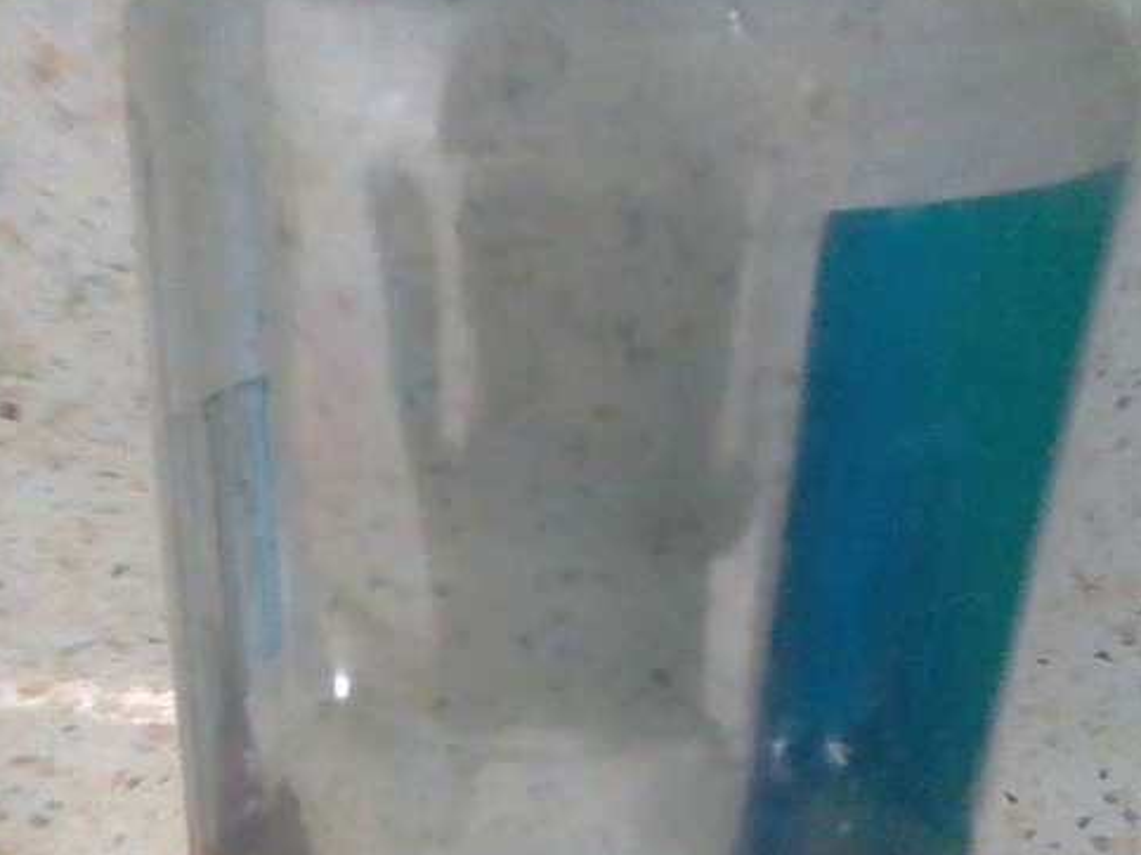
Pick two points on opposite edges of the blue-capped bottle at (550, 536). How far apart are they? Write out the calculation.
Actual span ≈ 10.6 cm
Opposite edges: (166, 536), (1031, 536)
Span in the image = 1031 − 166 = 865 px
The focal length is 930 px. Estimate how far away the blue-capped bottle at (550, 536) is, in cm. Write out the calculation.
Depth = focal length × actual span ÷ span in the image = 930 × 10.6 ÷ 865 = 11.4 cm
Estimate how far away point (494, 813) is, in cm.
12.3
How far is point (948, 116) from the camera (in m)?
0.101
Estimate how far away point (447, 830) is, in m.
0.123
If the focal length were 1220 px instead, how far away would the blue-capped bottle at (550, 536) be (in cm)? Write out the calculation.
Depth = focal length × actual span ÷ span in the image = 1220 × 10.6 ÷ 865 = 15.0 cm
